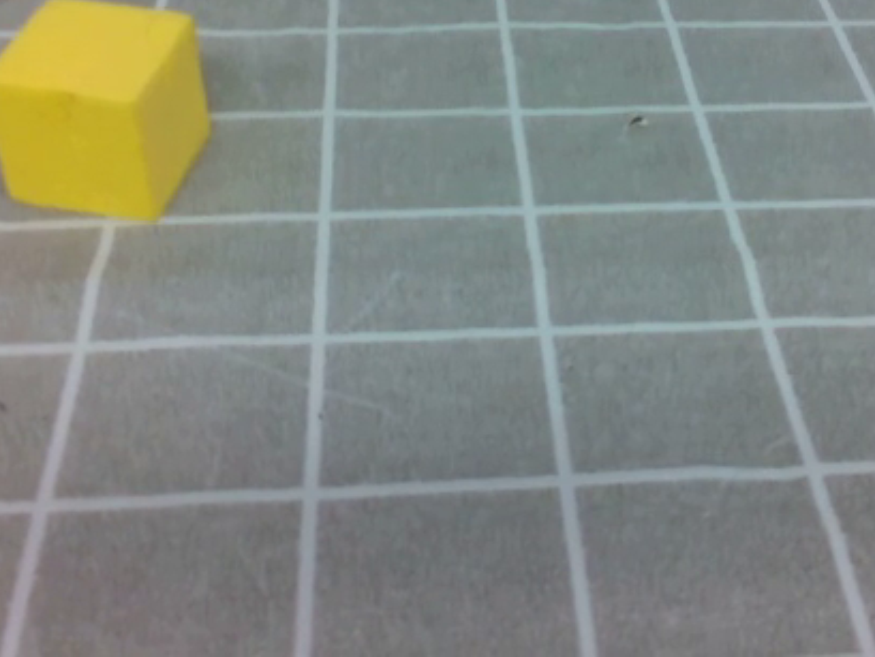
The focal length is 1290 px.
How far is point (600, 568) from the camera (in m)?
0.236
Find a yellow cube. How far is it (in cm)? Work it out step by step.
Location: (93, 99)
Endpoints: (82, 209), (107, 6)
Size in pixels = √((107 − 82)² + (209 − 6)²) = 205 px
Real size ≈ 4.7 cm
Depth = focal length × real size / size in pixels = 1290 × 4.7 / 205 = 29.6 cm
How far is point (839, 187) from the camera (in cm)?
32.1
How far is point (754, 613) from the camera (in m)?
0.230
